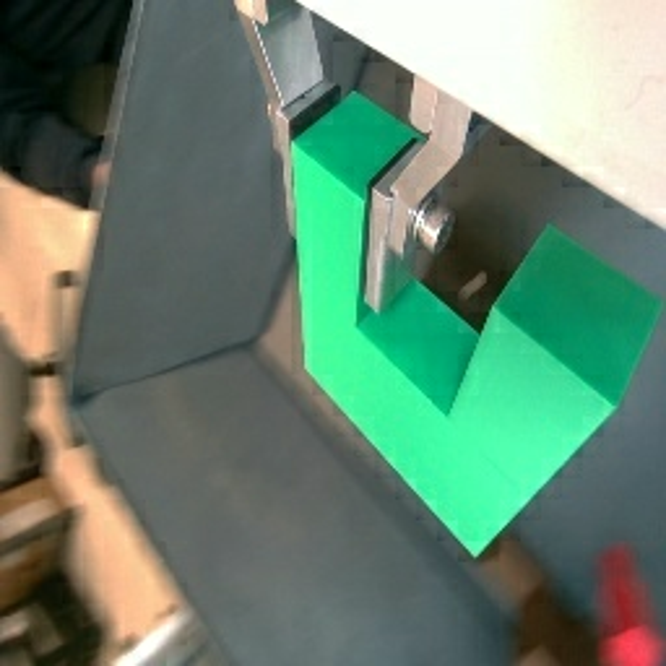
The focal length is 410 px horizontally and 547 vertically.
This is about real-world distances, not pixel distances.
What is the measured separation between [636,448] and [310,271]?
1.120 ft

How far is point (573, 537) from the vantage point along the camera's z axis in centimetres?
36.9

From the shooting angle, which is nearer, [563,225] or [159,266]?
[563,225]

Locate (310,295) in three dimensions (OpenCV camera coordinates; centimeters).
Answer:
(-0.6, -1.1, 15.7)

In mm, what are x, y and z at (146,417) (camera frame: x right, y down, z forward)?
(-218, 78, 493)

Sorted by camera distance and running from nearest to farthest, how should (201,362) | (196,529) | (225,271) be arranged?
1. (196,529)
2. (225,271)
3. (201,362)

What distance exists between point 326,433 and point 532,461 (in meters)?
0.383

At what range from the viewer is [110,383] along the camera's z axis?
495 mm

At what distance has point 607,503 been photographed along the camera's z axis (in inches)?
13.94

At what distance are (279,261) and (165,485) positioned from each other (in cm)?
23.6

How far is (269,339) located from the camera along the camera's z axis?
0.523 meters

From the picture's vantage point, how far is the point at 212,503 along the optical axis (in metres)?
0.455

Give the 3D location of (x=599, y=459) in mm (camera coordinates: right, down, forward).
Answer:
(241, 84, 354)

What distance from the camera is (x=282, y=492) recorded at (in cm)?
45.8

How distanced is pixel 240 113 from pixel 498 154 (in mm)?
254

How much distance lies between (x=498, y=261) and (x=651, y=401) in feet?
0.491

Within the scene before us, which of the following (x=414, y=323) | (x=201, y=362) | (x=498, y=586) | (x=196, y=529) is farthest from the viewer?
(x=201, y=362)

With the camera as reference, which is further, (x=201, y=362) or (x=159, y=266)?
(x=201, y=362)

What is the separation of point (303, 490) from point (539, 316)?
1.282ft

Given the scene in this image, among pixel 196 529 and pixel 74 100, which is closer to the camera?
pixel 196 529

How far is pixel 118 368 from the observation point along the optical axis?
48.8cm

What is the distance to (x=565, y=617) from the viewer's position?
1.147 feet

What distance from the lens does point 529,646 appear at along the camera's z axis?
0.999 ft
